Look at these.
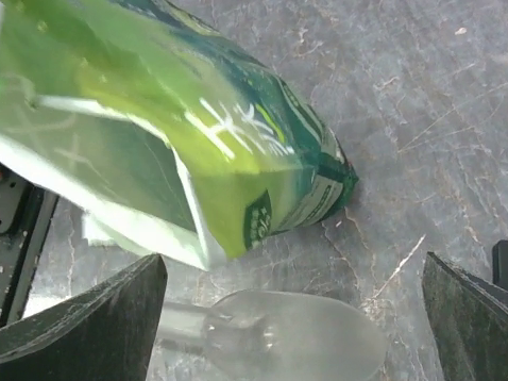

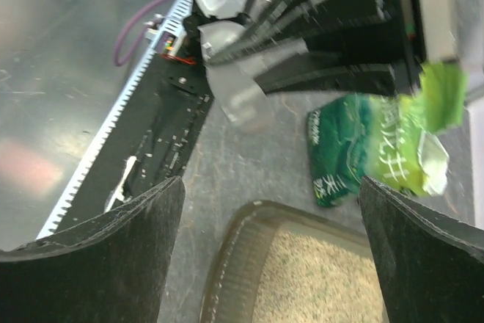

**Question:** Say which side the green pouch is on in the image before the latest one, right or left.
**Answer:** left

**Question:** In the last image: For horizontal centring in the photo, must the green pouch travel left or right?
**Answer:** left

